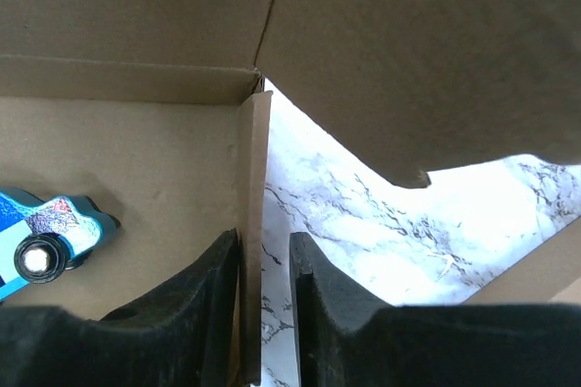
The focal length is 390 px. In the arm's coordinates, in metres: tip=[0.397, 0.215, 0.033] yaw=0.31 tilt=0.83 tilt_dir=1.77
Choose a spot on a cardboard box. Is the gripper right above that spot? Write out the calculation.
Cardboard box: pixel (555, 272)
Where the gripper would land: (260, 231)
Offset right in the image ≈ 0.122 m
Offset up in the image ≈ -0.017 m
Image right, in the arm's axes = (cos(yaw), sin(yaw)) = (cos(0.31), sin(0.31)) = (0.952, 0.305)
Image up, in the arm's axes = (-sin(yaw), cos(yaw)) = (-0.305, 0.952)
Move = offset right × image right + offset up × image up = 0.122 × (0.952, 0.305) + (-0.017) × (-0.305, 0.952) = (0.121, 0.021) m
Target = tip + move = (0.397, 0.215) + (0.121, 0.021) = (0.518, 0.236) m
Distance to move = √(0.121² + 0.021²) = 0.123 m
Lined up (within 0.02 m)? 0.123 ≥ 0.02, so no
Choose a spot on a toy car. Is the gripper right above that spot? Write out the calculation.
Toy car: pixel (23, 240)
Where the gripper would land: (260, 231)
Offset right in the image ≈ -0.081 m
Offset up in the image ≈ 0.004 m
Image right, in the arm's axes = (cos(yaw), sin(yaw)) = (cos(0.31), sin(0.31)) = (0.952, 0.305)
Image up, in the arm's axes = (-sin(yaw), cos(yaw)) = (-0.305, 0.952)
Move = offset right × image right + offset up × image up = -0.081 × (0.952, 0.305) + 0.004 × (-0.305, 0.952) = (-0.078, -0.021) m
Target = tip + move = (0.397, 0.215) + (-0.078, -0.021) = (0.319, 0.194) m
Distance to move = √((-0.078)² + (-0.021)²) = 0.081 m
Lined up (within 0.02 m)? 0.081 ≥ 0.02, so no
